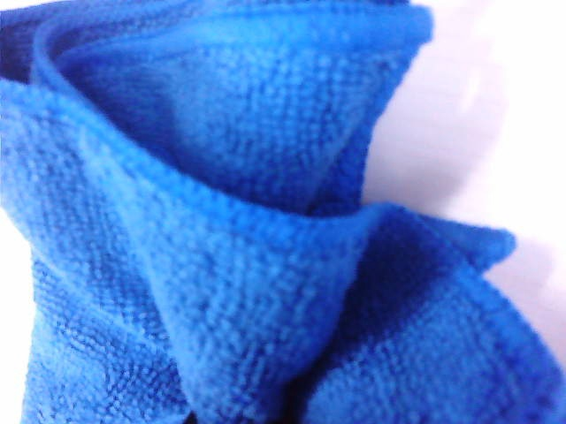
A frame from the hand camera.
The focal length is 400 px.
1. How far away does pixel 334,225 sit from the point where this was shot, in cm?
Roughly 7 centimeters
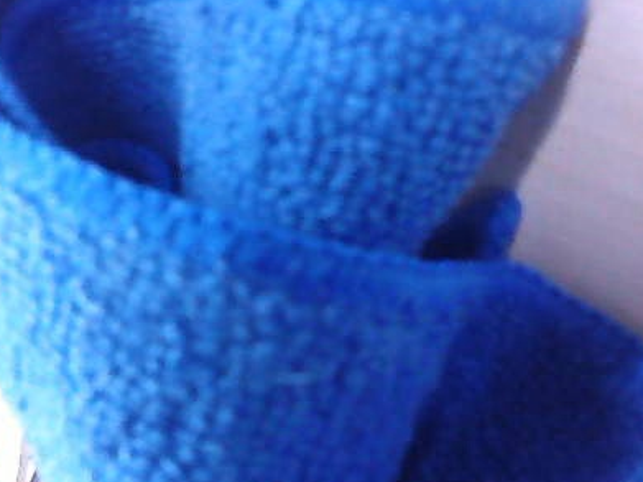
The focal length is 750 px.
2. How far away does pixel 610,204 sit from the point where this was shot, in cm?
Roughly 8 centimeters
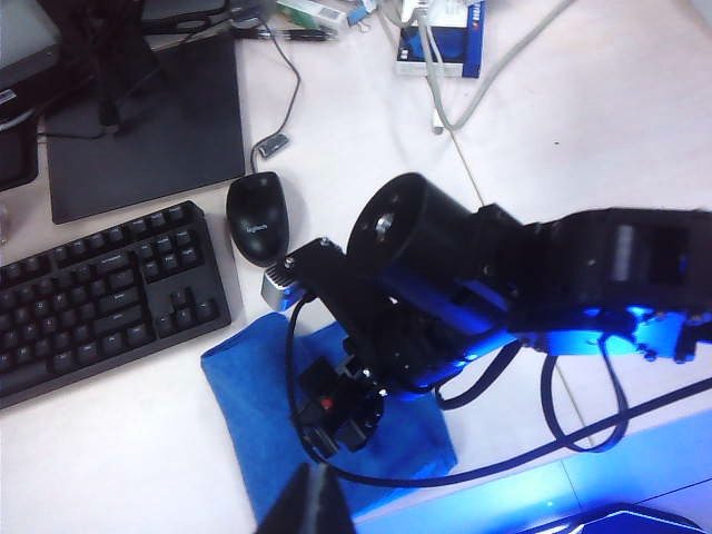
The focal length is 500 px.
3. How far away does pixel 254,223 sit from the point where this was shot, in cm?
Roughly 51 centimeters
